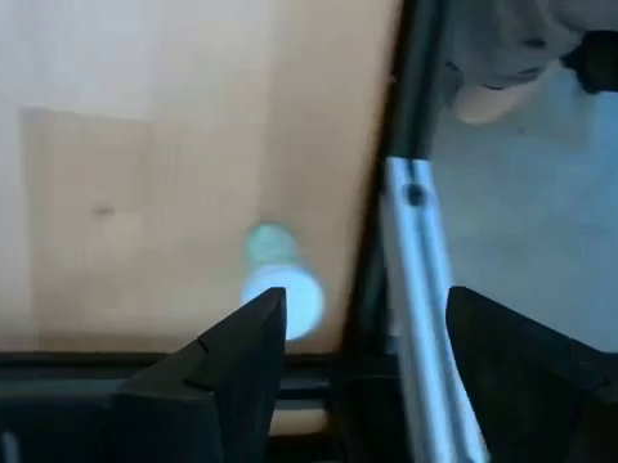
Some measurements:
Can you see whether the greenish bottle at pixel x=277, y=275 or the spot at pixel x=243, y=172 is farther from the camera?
spot at pixel x=243, y=172
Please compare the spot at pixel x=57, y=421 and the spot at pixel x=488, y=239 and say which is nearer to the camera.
spot at pixel x=57, y=421
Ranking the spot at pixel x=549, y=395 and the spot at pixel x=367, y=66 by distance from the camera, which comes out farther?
spot at pixel x=367, y=66
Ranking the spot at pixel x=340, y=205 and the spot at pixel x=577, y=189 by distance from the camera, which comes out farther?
spot at pixel x=577, y=189
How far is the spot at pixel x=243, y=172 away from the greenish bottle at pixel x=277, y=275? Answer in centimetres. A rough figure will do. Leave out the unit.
6
